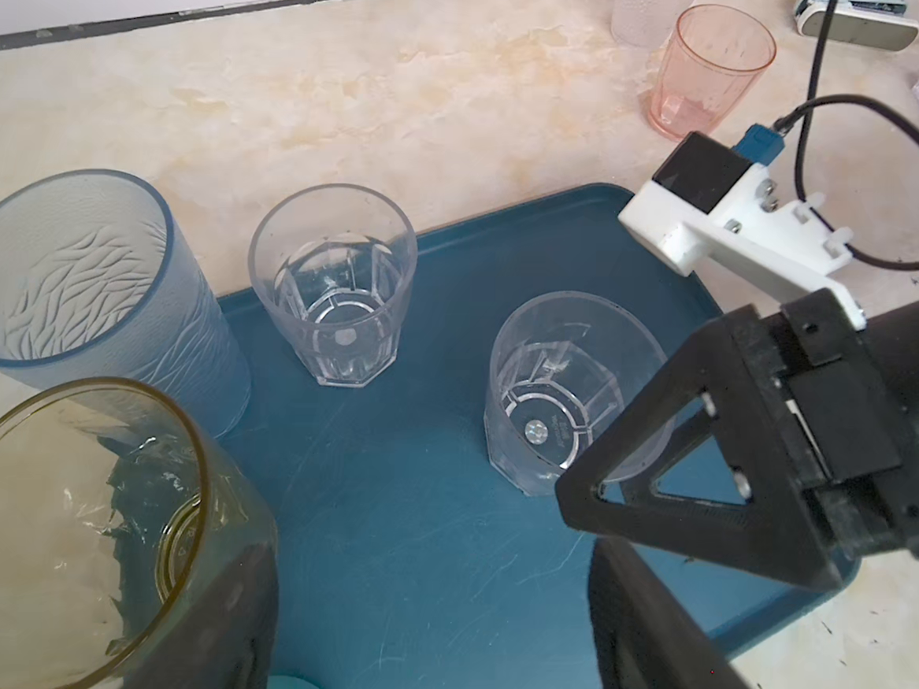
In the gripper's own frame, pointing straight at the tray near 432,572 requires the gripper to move down.
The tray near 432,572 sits 8.1 in from the gripper's fingertips.
